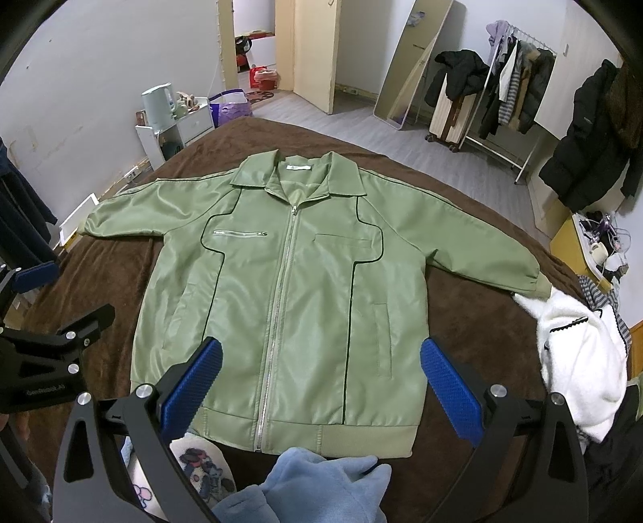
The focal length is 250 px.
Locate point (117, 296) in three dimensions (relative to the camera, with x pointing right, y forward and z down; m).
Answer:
(-0.424, 0.392, 0.056)

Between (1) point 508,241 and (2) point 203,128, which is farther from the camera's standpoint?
(2) point 203,128

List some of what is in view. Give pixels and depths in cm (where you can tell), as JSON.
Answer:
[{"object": "leaning mirror", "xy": [414, 60]}, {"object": "pale patterned cloth", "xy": [200, 466]}, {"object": "suitcase", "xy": [449, 117], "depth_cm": 138.5}, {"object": "white fleece garment", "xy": [579, 354]}, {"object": "light blue fleece", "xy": [317, 486]}, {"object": "clothes rack", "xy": [510, 81]}]

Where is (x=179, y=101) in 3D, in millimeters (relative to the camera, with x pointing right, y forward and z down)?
(-797, 1005, -951)

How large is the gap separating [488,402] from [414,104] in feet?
7.32

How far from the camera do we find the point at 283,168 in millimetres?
581

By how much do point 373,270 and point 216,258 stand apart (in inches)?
11.98

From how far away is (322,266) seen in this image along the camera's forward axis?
0.46m

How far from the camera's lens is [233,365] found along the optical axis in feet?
1.17

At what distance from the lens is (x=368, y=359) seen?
0.38m

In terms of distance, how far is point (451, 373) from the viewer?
82 millimetres

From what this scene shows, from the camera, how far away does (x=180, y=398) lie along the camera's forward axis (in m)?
0.07

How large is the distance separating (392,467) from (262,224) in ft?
1.68

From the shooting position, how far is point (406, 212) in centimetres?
53.5

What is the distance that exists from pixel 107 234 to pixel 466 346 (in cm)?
84.7

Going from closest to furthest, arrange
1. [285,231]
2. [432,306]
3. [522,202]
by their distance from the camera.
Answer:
[432,306]
[285,231]
[522,202]

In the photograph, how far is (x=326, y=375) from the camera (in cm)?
36.0

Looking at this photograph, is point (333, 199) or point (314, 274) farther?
point (333, 199)
